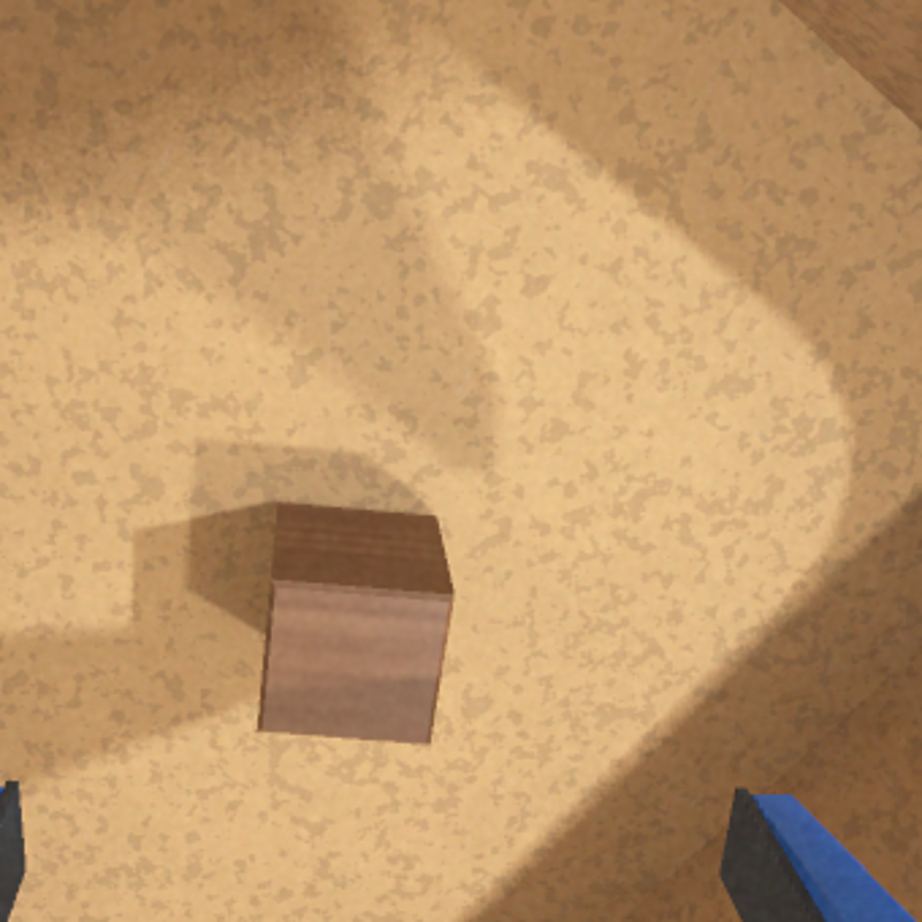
Image-frame vertical shift to point the fingers at the bin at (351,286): up
up/down move to align with the block (tool frame): up: 8mm
the spot at (389,399) vertical alignment error from the tool axis, hand camera: up: 35mm
the spot at (475,432) sideways distance from gripper: right: 20mm
the spot at (389,399) offset from gripper (L/R): right: 5mm
the block along-axis distance ahead of gripper: 35mm
